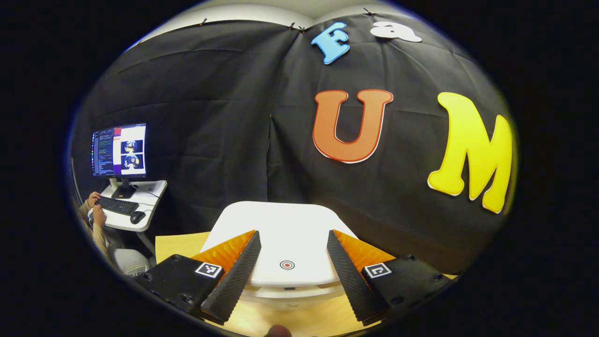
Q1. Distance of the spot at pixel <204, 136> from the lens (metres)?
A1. about 0.65m

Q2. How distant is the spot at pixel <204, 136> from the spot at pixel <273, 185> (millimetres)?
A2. about 485mm

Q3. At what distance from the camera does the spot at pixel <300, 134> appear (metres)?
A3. about 0.62m

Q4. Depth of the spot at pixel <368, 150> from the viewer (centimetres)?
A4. about 41cm

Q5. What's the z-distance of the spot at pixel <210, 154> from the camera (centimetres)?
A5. about 69cm

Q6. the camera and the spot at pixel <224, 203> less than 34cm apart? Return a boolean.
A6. false

